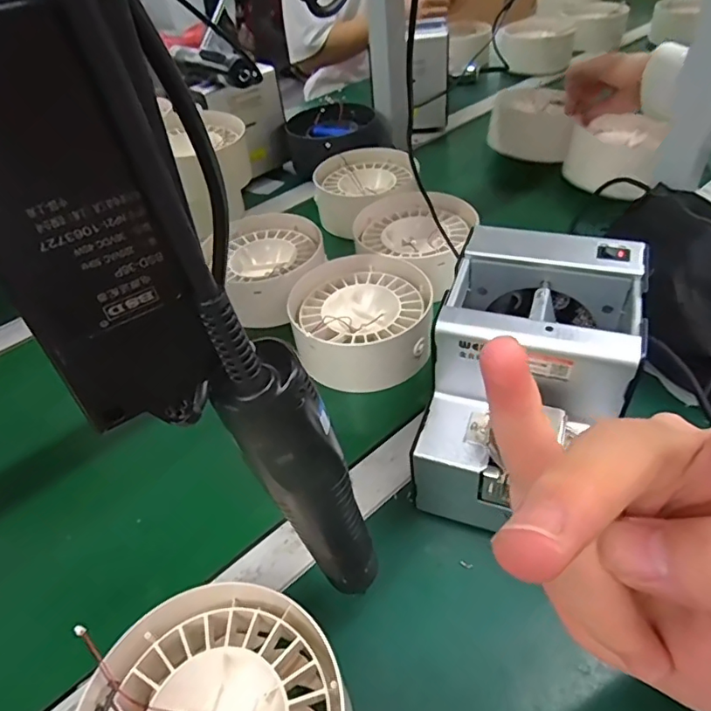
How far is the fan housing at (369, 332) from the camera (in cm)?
53.4
